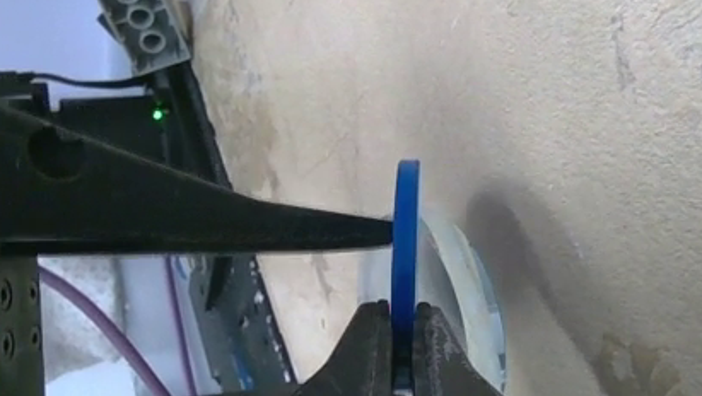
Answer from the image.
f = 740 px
(1) what is the distance from camera to point (269, 306) minus the distance to point (629, 306)
Measure in m. Format: JSON
Solution: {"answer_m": 0.217}
(2) Length of the straight line joining point (598, 340) and the blue button near (409, 236), in m? Format: JSON
Solution: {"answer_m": 0.041}
(3) how far away is the blue button near (409, 236) from the camera in this shot
Measure in m. Format: JSON
Solution: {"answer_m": 0.137}
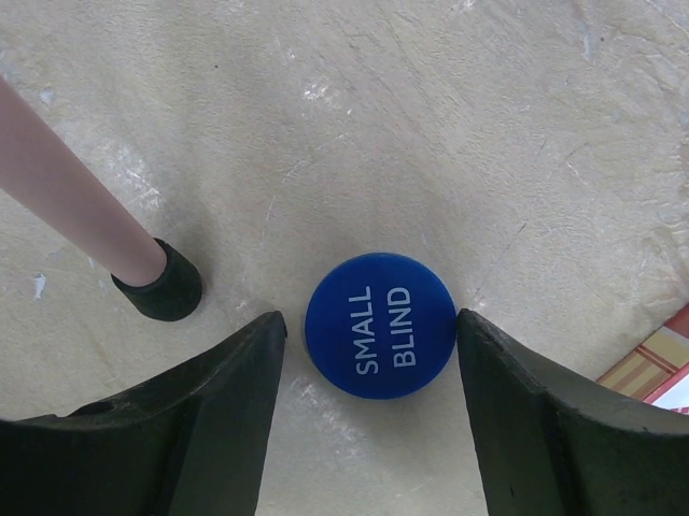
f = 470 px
(4) Length of the straight line joining point (207, 113) and the blue button near (381, 326), in m? Format: JSON
Solution: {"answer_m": 0.083}
(5) how far away is the blue button near (381, 326) from the camera in this shot
Measure in m. Format: JSON
Solution: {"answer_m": 0.143}
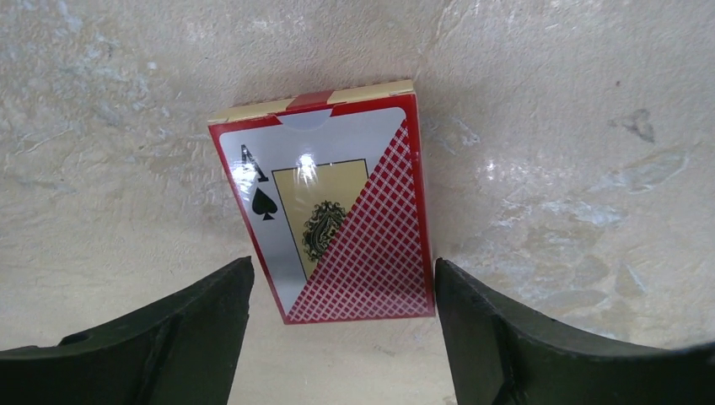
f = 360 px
(6) Length of the straight line joining point (454, 260) and the flat red deck near (337, 212), in m? Format: JSON
Solution: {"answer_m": 0.062}
(7) how far away is point (341, 361) from the camera in this shot
Measure in m. Format: JSON
Solution: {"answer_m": 0.197}
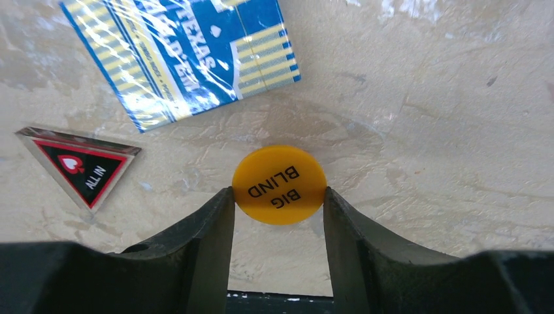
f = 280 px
(8) Length of the straight line joining the orange button near (279, 185) and the dark triangular marker near (81, 167), in m? Format: JSON
Solution: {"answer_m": 0.132}
(9) how far away is the orange button near (279, 185) from the camera in this shot
Measure in m. Format: JSON
Solution: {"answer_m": 0.141}
